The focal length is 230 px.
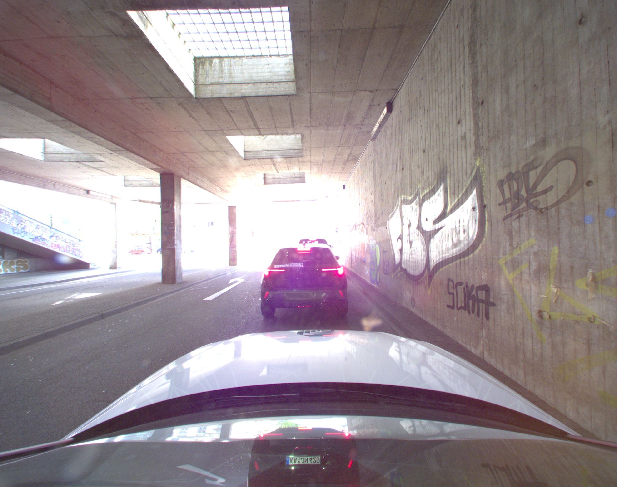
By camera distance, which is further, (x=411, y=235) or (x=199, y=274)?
(x=199, y=274)

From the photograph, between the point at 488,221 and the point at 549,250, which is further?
the point at 488,221

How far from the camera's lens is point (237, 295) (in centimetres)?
691

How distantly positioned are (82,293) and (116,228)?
10323mm

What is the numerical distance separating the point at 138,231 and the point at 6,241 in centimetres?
3980

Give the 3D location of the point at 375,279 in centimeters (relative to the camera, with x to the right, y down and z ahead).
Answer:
(201, 117, 736)

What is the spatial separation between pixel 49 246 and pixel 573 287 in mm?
20543

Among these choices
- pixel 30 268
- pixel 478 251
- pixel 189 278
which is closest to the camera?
pixel 478 251

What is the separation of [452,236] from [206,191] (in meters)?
11.0

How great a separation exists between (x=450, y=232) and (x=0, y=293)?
14259mm

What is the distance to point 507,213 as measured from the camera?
2422mm

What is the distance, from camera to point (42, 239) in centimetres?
1285

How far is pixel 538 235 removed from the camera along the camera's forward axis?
209cm

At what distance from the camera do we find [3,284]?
9.87m

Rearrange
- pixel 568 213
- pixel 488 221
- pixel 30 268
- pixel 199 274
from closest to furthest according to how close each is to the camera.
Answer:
pixel 568 213, pixel 488 221, pixel 199 274, pixel 30 268

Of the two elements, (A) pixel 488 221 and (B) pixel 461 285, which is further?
(B) pixel 461 285

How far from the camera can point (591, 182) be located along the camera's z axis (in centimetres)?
168

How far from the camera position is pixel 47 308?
5718 millimetres

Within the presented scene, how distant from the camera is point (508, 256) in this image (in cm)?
242

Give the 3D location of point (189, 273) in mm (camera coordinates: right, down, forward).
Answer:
(-6670, 1673, 12529)

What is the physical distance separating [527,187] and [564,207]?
42 cm

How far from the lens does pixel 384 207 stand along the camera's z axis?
6.39 meters

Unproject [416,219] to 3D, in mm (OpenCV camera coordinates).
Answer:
(2023, -443, 4508)
